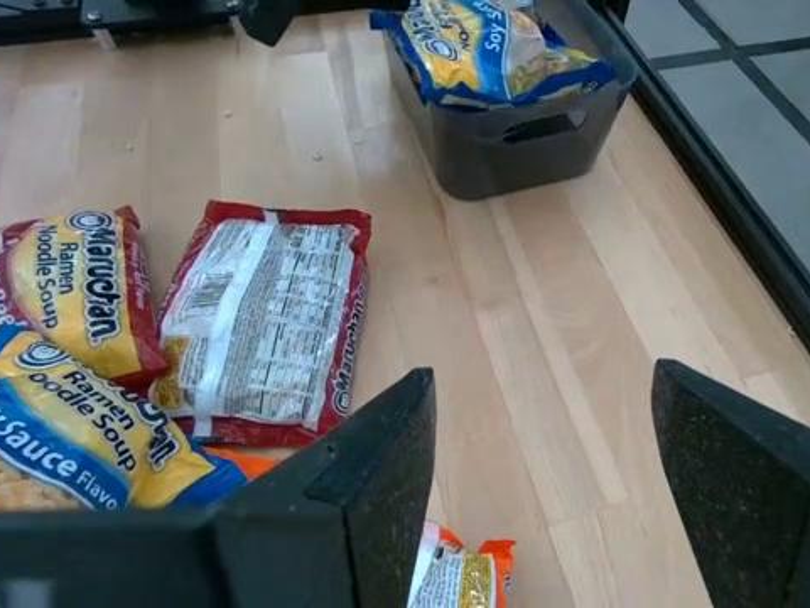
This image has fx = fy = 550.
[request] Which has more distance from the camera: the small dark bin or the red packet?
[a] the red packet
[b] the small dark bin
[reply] [b] the small dark bin
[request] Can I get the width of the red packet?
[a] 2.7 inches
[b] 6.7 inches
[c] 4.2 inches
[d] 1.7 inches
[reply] [c] 4.2 inches
